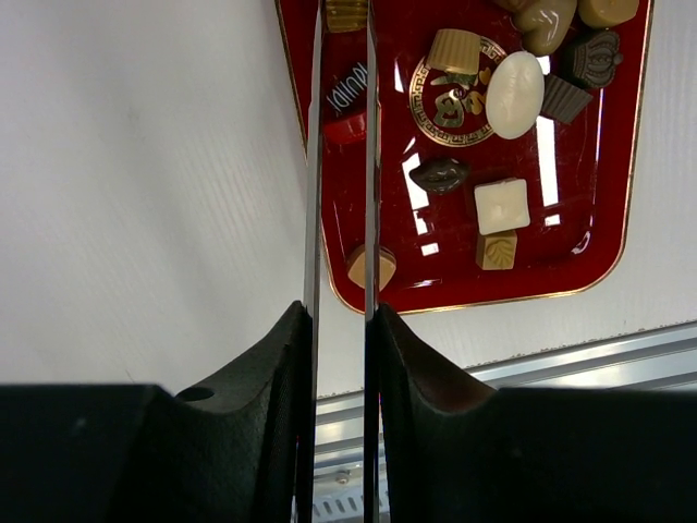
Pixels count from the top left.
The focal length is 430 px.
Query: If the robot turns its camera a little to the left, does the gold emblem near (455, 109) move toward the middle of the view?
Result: no
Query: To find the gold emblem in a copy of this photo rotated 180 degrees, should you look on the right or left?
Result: left
